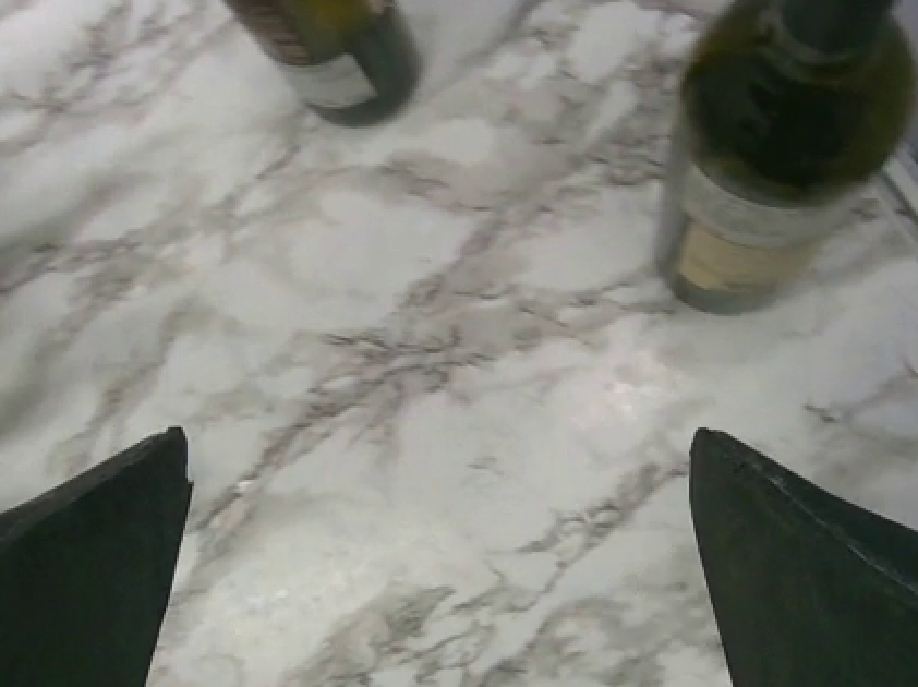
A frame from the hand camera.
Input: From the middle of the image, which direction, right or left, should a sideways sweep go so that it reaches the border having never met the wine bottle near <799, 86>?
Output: Left.
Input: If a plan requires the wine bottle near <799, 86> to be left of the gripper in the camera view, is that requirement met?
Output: No.
